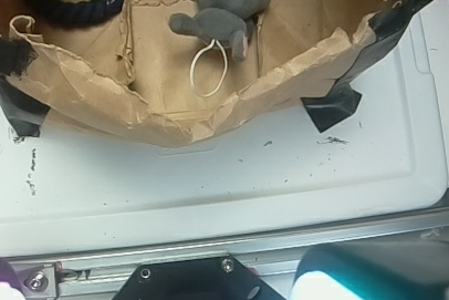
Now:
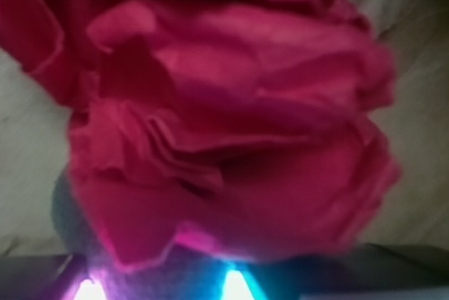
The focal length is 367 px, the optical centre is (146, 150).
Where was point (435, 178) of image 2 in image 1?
out of view
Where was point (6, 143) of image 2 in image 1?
out of view
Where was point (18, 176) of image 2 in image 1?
out of view
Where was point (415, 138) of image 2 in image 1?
out of view
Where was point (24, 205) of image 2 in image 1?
out of view
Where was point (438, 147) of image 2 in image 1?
out of view
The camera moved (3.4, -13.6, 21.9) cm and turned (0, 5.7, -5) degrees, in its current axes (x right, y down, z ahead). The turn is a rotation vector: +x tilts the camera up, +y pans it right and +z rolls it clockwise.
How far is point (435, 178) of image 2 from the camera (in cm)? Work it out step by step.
Same point in image 1: out of view, so can't triangulate
Depth by eye: about 7.2 cm
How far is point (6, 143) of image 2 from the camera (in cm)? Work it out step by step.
Same point in image 1: out of view, so can't triangulate
Depth by eye: about 6.9 cm
